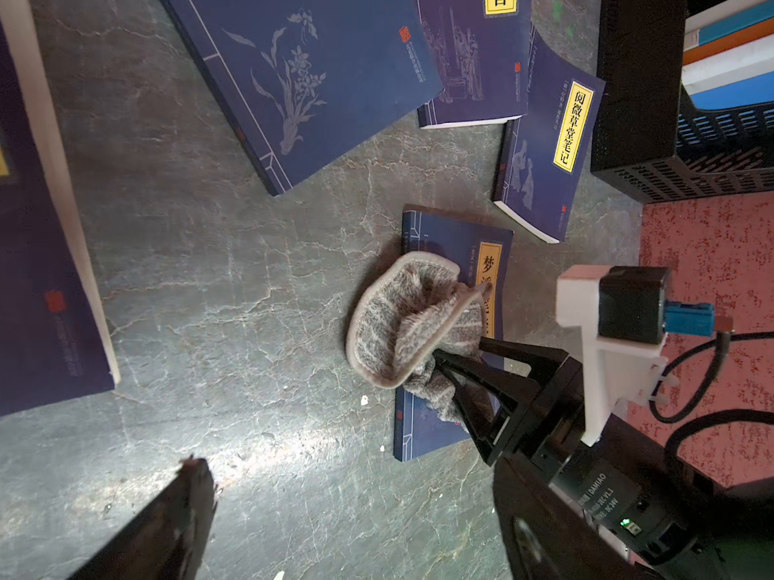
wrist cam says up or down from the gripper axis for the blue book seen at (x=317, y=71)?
Up.
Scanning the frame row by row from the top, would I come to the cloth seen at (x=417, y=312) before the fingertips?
Yes.
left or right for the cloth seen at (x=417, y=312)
Right.
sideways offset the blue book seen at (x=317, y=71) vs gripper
2.1 cm left.
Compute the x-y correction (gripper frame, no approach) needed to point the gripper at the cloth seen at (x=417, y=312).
4.9 cm right / 4.1 cm down.
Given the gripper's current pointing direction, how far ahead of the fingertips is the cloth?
15.4 cm.
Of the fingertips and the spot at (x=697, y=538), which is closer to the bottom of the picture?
The spot at (x=697, y=538).
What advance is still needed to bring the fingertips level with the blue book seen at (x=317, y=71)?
16.2 cm.
